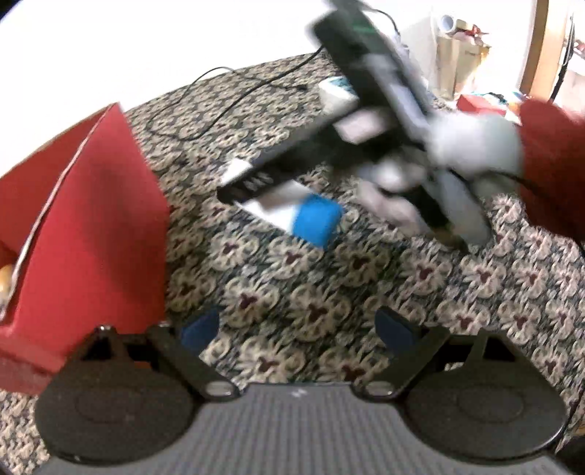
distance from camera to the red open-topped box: 4.1 in.
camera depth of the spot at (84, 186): 4.3 in.
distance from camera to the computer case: Can't see any computer case.
